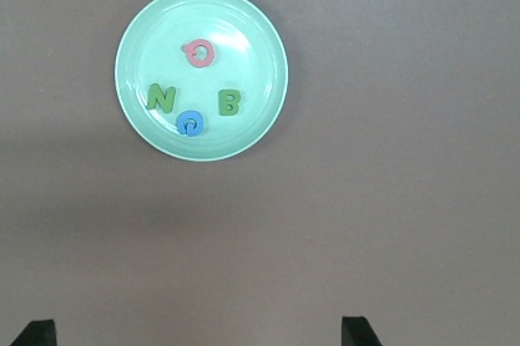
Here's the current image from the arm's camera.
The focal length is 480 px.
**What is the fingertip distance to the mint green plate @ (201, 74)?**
0.437m from the fingertips.

